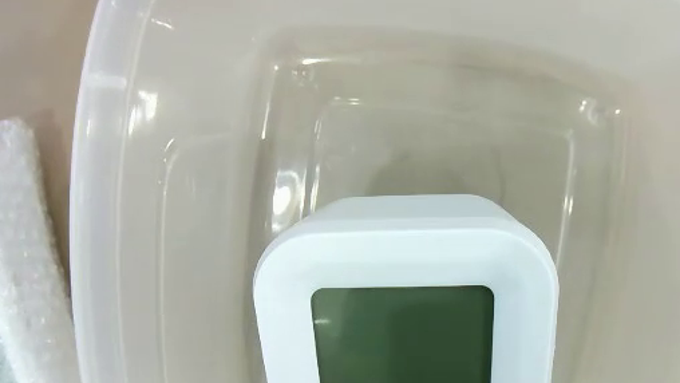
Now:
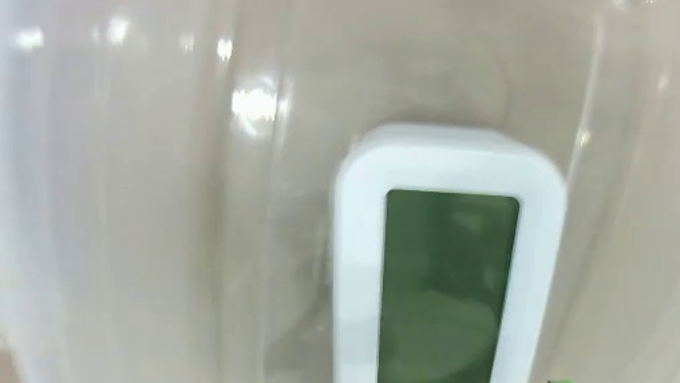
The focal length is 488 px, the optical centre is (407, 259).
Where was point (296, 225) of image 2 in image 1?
hidden
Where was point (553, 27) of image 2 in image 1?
[530, 150]
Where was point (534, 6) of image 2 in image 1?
[512, 133]
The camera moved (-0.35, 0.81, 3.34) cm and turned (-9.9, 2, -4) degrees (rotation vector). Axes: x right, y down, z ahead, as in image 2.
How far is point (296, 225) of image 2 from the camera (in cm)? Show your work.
In image 1: hidden, so can't triangulate
Depth ≈ 19.5 cm
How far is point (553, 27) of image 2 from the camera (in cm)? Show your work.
In image 1: (530, 150)
Lens distortion: too large to triangulate
Depth ≈ 16.2 cm
